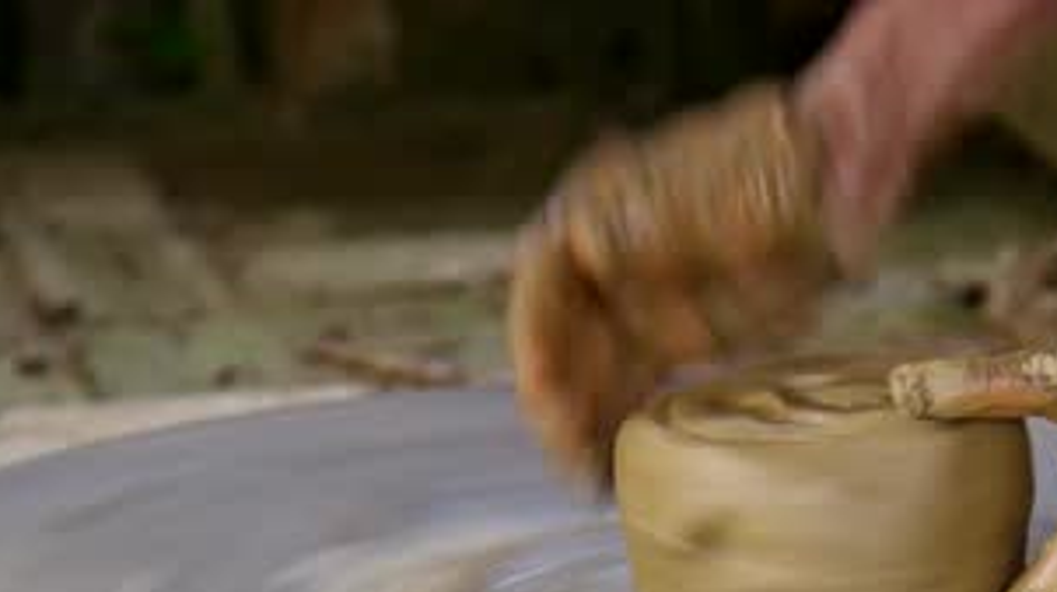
1. Need depth of the wet clay lump at 817,523 from the camera. Round it.
1.5 metres
